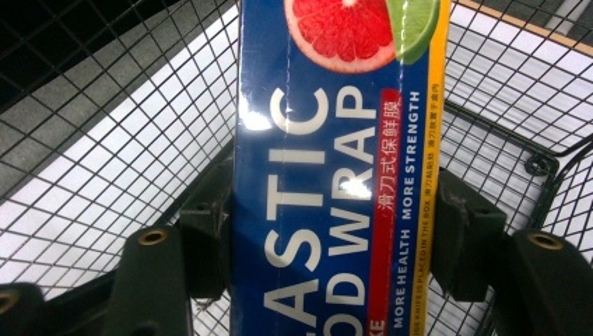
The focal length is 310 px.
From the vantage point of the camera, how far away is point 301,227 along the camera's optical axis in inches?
2.69

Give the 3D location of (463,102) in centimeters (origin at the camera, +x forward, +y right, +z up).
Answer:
(23.7, 13.1, 5.1)

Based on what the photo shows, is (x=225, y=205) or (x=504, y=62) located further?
(x=504, y=62)

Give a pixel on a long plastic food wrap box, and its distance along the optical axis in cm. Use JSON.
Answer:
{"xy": [336, 174], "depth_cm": 6.8}

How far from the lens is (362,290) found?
6.8cm

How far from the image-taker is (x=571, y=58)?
9.95 inches

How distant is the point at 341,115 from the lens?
68 mm

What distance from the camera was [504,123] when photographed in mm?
228

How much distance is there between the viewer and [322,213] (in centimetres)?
6.8

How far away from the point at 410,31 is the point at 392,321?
0.213 feet

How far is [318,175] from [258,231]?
0.019 m

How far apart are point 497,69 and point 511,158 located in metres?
0.083

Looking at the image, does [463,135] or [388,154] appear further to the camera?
[463,135]

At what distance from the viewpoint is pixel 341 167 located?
6.8cm

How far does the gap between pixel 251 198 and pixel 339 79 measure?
3.3cm

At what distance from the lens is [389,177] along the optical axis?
6.8cm

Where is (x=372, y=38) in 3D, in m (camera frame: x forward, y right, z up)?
(0.067, 0.017, 0.029)

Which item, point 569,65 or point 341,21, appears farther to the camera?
point 569,65
